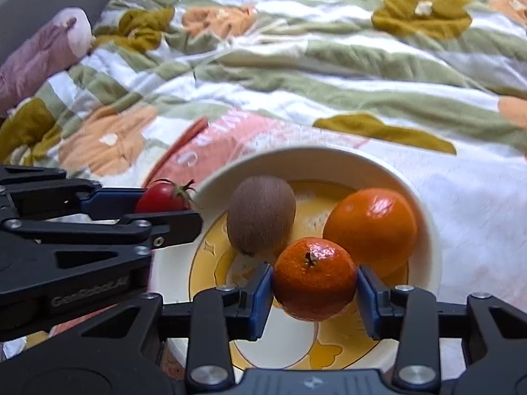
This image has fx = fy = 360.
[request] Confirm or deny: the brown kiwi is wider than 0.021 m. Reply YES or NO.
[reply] YES
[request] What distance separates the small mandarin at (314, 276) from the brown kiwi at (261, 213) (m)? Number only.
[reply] 0.126
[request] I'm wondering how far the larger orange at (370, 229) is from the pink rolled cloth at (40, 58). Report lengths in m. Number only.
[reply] 1.037
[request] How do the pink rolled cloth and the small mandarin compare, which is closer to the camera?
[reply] small mandarin
